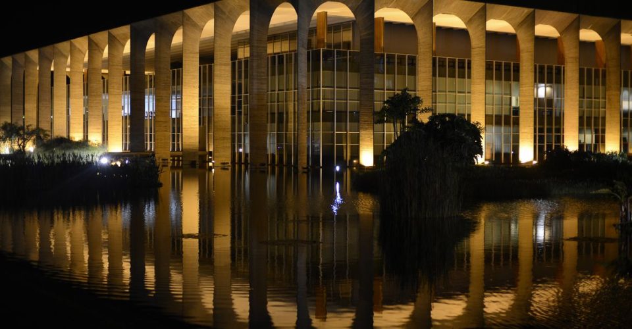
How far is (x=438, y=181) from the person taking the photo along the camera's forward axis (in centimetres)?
1516

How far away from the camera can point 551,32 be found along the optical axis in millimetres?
55344

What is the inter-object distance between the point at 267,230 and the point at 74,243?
10.8 ft

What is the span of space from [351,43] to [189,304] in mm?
42657

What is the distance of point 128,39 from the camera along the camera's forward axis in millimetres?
54531

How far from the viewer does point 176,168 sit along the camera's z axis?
46125 millimetres

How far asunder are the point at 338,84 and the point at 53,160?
26576 millimetres

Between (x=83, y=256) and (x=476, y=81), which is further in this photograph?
(x=476, y=81)

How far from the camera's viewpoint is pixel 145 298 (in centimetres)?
812

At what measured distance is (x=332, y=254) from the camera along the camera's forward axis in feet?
36.8

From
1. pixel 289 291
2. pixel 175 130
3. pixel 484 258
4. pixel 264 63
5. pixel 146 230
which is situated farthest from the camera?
pixel 175 130

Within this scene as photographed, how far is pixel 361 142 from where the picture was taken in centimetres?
3988

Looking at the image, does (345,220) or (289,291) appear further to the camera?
(345,220)

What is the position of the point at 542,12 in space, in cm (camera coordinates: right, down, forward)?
(1277, -861, 4603)

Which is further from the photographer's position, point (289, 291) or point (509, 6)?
point (509, 6)

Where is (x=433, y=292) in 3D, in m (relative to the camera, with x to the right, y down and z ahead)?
(1.23, 1.34, 8.55)

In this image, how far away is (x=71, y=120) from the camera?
62406 millimetres

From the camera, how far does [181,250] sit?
11.6 metres

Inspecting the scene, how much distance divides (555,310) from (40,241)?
26.0 feet

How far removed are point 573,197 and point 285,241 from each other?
12094 mm

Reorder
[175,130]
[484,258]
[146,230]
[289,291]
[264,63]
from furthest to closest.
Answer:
[175,130]
[264,63]
[146,230]
[484,258]
[289,291]

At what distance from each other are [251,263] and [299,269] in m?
0.75

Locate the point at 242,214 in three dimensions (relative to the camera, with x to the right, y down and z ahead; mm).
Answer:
(-1513, 1038, 16797)
